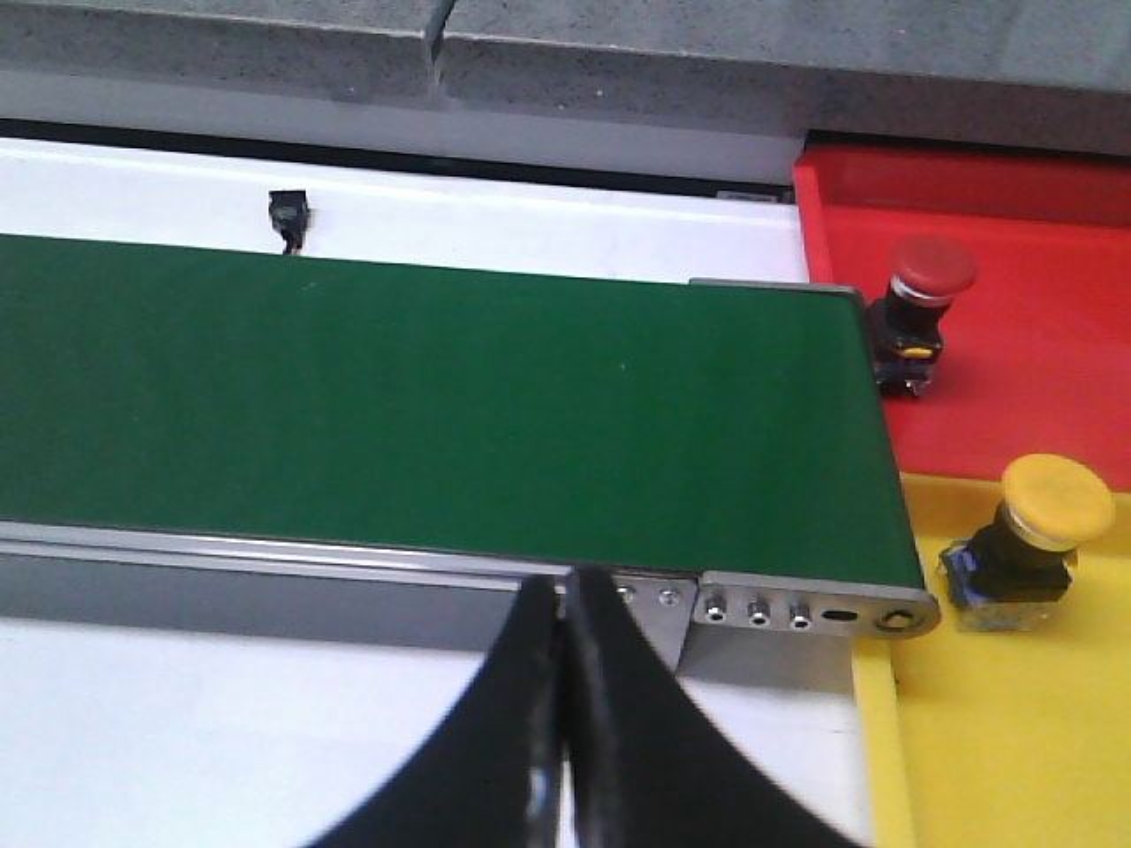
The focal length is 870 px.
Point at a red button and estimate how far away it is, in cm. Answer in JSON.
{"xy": [932, 265], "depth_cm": 39.3}
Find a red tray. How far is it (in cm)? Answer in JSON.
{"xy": [1034, 366], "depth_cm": 46.0}
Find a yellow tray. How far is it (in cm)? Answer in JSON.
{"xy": [995, 732], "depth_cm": 32.8}
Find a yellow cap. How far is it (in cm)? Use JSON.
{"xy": [1057, 499], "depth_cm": 30.9}
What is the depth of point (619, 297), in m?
0.383
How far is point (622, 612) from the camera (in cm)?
10.0
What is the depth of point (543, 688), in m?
0.084
